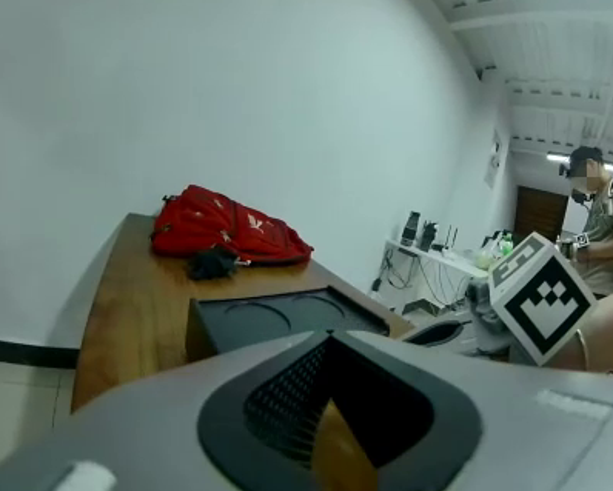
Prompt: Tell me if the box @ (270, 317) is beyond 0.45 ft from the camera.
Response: Yes.

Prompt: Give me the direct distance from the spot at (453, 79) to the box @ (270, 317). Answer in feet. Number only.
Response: 7.8

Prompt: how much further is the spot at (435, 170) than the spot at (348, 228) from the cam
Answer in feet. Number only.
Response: 1.2

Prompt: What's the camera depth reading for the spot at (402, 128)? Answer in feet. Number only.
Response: 4.4

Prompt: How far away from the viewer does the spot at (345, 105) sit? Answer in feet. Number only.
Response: 3.4

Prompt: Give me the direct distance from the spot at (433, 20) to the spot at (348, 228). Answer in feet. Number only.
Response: 5.9

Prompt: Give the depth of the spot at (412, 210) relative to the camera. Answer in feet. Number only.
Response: 5.5

